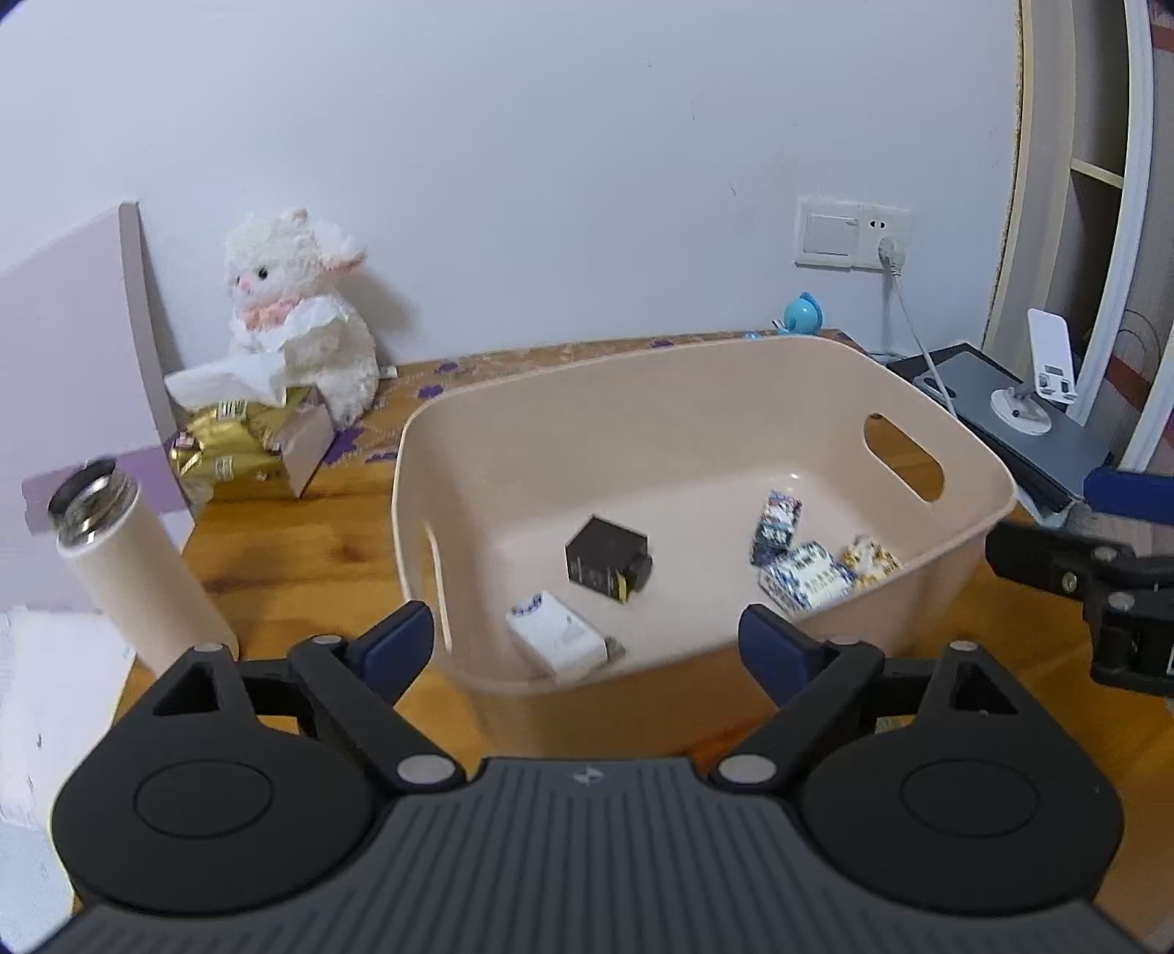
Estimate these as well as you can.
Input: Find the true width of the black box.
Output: Probably around 0.051 meters.
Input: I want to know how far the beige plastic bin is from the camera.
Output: Maybe 0.371 meters.
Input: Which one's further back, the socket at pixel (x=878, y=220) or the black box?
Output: The socket, I'd say.
